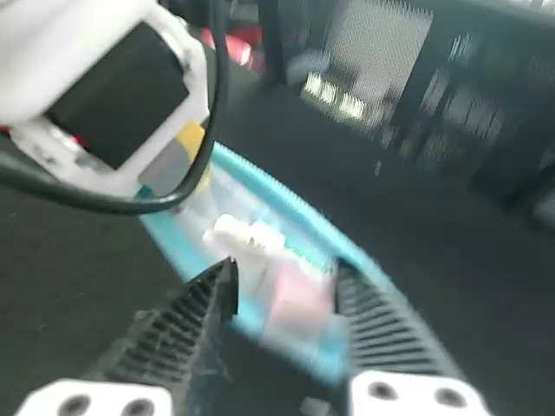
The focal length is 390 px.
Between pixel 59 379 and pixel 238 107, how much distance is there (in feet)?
1.05

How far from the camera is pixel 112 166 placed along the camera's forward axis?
0.11 m

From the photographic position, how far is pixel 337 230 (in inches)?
13.62

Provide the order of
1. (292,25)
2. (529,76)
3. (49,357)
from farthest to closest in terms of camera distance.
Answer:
(292,25)
(529,76)
(49,357)

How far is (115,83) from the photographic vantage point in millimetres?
95

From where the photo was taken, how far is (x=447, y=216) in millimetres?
380

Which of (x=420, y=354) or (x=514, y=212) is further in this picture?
(x=514, y=212)

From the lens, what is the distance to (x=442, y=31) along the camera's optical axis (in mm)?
401

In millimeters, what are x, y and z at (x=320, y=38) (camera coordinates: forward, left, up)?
(501, -61, 209)

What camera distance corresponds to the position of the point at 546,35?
1.114ft

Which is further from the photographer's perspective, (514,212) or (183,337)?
(514,212)

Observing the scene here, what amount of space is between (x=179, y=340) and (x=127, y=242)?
0.766 feet

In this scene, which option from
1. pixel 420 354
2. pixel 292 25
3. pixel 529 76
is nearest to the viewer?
pixel 420 354

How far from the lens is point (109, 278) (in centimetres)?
28.1

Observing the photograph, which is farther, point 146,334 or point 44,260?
point 44,260

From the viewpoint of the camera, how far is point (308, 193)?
37.3 cm

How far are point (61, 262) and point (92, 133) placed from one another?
0.23 metres

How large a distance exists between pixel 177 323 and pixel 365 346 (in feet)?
0.14

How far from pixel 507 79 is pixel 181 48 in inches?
15.63

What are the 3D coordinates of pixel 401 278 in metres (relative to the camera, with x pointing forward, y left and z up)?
(0.320, -0.105, -0.062)

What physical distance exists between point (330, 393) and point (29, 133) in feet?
0.76

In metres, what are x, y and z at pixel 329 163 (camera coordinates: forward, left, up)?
(0.409, -0.060, 0.041)

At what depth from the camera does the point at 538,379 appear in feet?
0.92
